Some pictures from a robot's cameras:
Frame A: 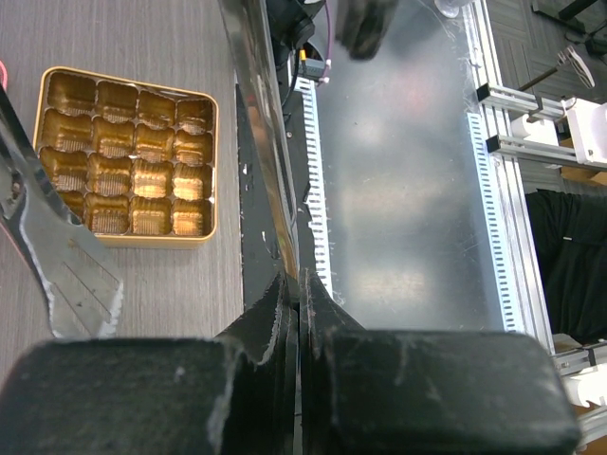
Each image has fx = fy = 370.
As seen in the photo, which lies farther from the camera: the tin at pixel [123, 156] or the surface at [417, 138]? The surface at [417, 138].
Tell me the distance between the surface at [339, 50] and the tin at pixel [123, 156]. 40.3 centimeters.
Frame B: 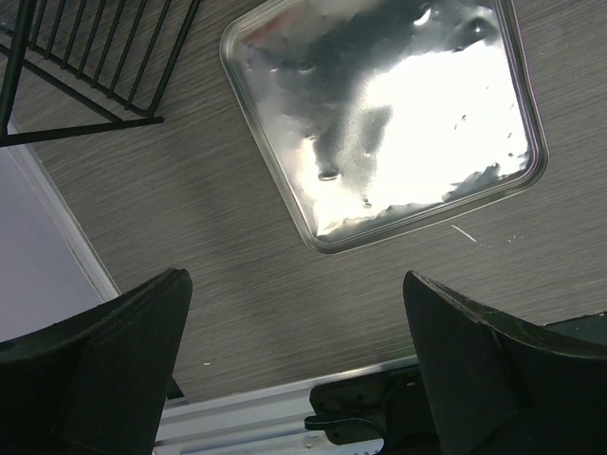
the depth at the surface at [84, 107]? 30.0 centimeters.
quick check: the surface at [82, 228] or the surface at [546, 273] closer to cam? The surface at [546, 273].
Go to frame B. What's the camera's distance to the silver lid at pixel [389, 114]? 26.6 centimeters.
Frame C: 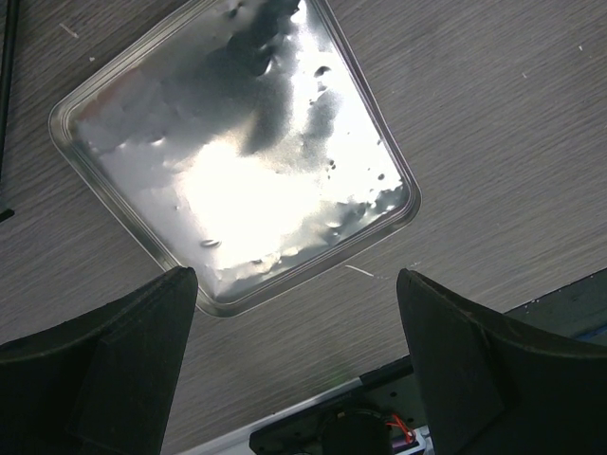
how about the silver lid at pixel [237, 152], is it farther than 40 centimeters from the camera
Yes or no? No.
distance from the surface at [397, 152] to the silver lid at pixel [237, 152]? 10.7 centimeters.
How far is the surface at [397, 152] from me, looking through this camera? 24.9 centimeters.
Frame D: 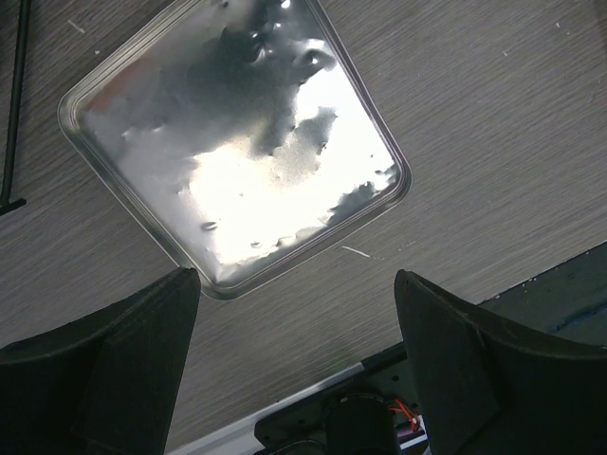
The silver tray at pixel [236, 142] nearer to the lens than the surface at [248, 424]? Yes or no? Yes.
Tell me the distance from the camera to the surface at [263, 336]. 32.6 centimeters.
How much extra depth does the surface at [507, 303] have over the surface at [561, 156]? 4.8 centimeters.
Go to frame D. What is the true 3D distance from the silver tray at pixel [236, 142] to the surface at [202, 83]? 4.4 centimeters.
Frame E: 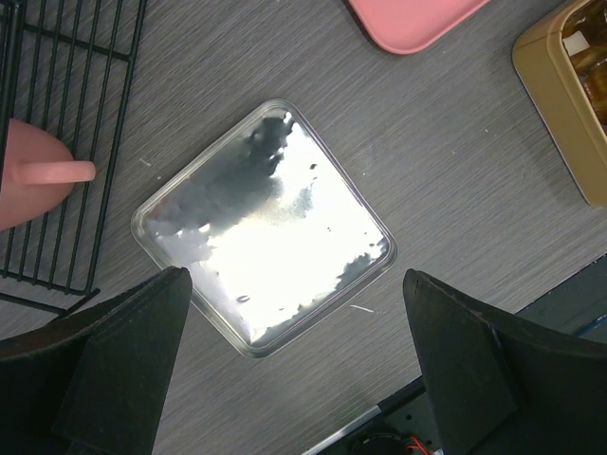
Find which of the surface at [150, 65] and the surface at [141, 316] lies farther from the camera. The surface at [150, 65].
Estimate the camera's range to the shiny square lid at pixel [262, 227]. 34.4 centimeters.
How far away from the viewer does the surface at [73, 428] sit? 7.4 centimeters.
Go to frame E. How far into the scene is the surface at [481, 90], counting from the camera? 32.4 centimeters.
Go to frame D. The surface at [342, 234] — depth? 28.9 centimeters.
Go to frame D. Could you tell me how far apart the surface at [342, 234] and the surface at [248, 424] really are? 22.2 centimeters.
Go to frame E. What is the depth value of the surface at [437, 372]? 11.4 centimeters.
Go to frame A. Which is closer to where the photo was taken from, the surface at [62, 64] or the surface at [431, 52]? The surface at [62, 64].
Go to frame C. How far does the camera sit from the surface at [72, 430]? 6.9 centimeters.
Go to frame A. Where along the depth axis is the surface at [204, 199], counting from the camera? 43.5 centimeters.
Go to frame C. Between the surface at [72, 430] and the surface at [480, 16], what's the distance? 26.4 centimeters.
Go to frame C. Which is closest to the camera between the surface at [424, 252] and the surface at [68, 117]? The surface at [68, 117].
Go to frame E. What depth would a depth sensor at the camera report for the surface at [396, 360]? 38.0 centimeters.
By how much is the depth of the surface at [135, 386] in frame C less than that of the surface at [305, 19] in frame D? 13.7 centimeters.
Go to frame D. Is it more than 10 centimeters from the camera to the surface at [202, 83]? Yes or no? Yes.
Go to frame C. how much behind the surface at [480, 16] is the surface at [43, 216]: 4.5 centimeters.
